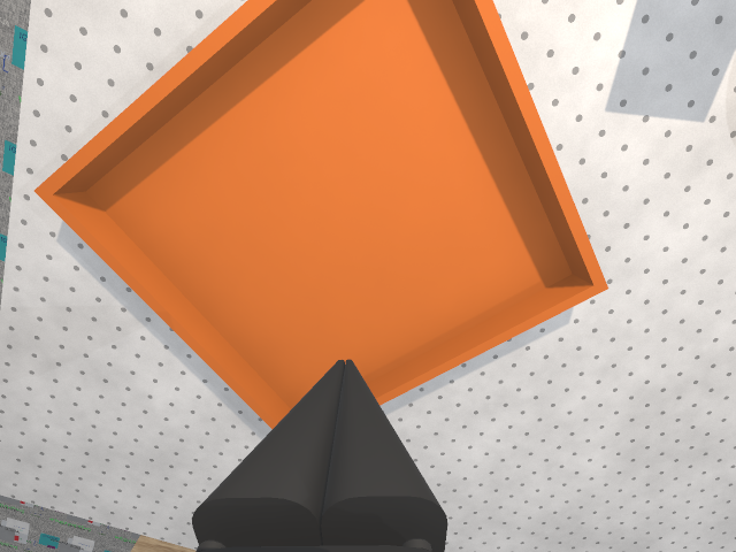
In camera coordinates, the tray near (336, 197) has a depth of 20.1 cm.
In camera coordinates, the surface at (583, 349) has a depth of 24.7 cm.
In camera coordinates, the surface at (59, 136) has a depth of 19.0 cm.
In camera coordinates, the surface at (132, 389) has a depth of 25.9 cm.
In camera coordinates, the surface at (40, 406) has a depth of 26.5 cm.
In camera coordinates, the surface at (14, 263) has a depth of 21.9 cm.
